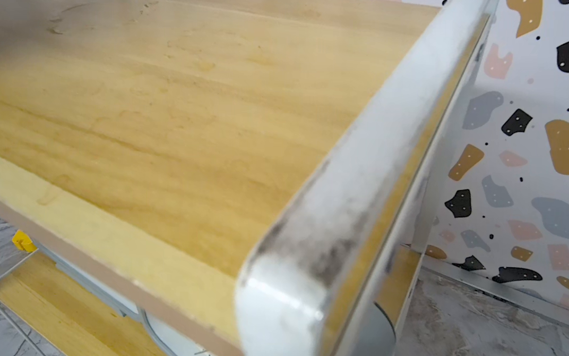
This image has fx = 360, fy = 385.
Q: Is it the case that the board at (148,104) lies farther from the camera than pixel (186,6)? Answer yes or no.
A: no
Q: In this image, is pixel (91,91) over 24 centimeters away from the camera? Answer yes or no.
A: no
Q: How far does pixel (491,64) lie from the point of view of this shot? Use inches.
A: 13.9 inches
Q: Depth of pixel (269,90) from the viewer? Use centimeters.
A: 13.2 centimeters
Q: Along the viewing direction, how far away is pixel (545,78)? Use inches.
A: 13.2 inches
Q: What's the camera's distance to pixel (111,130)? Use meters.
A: 0.117 meters
